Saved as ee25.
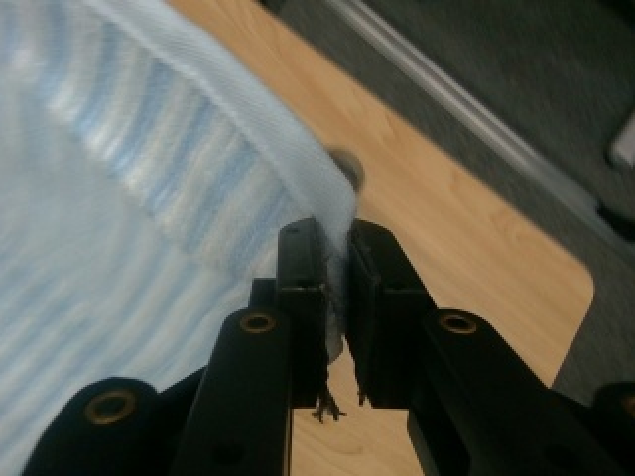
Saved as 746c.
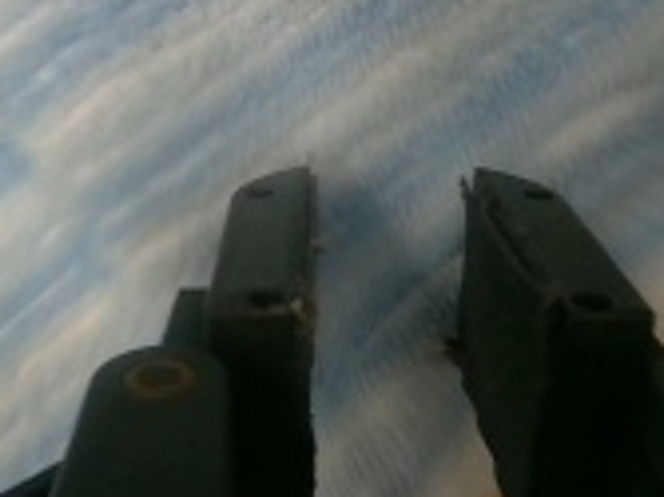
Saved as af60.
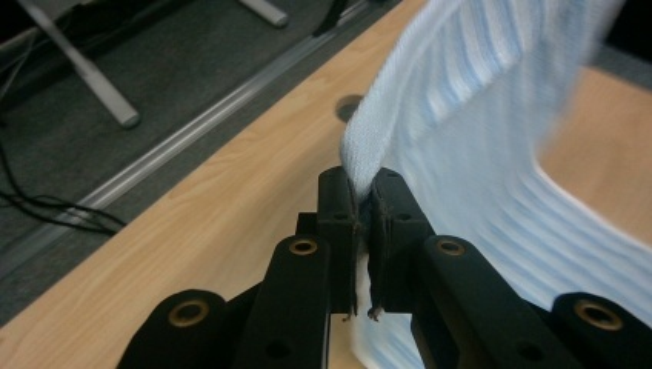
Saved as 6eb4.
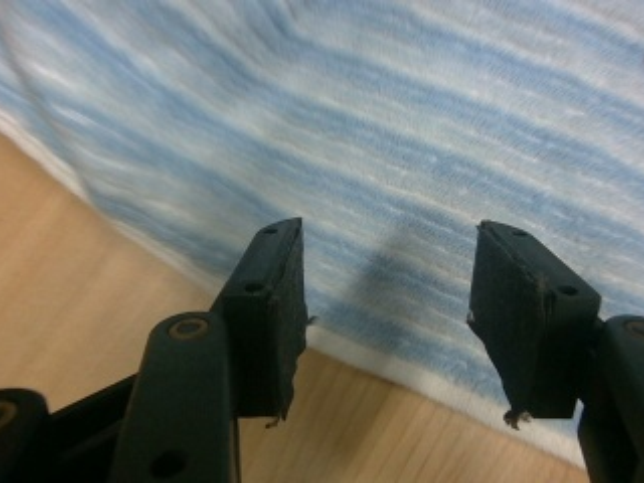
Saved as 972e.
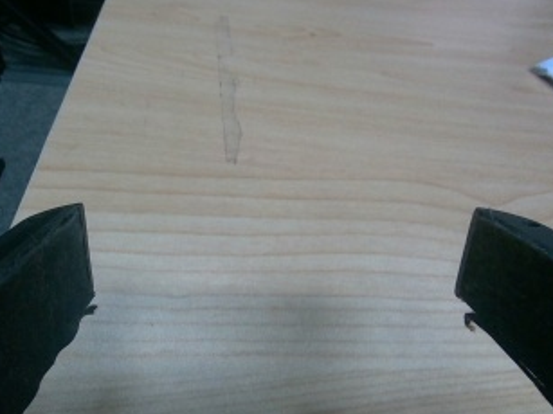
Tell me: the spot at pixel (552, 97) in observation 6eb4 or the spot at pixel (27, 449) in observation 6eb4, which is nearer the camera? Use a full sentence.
Comparing how far the spot at pixel (552, 97) in observation 6eb4 and the spot at pixel (27, 449) in observation 6eb4 are from the camera, the nearer is the spot at pixel (27, 449) in observation 6eb4.
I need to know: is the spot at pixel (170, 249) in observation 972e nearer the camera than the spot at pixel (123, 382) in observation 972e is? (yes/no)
no
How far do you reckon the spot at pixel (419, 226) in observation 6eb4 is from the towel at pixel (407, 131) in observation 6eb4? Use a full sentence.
The segment joining the spot at pixel (419, 226) in observation 6eb4 and the towel at pixel (407, 131) in observation 6eb4 has a length of 32 millimeters.
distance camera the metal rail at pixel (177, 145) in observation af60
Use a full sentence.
In camera coordinates, the metal rail at pixel (177, 145) in observation af60 has a depth of 1207 millimeters.
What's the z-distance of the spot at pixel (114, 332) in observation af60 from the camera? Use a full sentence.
The depth at the spot at pixel (114, 332) in observation af60 is 315 millimeters.
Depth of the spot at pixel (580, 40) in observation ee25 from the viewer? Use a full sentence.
The picture puts the spot at pixel (580, 40) in observation ee25 at a depth of 1378 millimeters.
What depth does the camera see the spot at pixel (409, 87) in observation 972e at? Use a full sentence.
Looking through the camera, the spot at pixel (409, 87) in observation 972e is about 247 millimeters away.
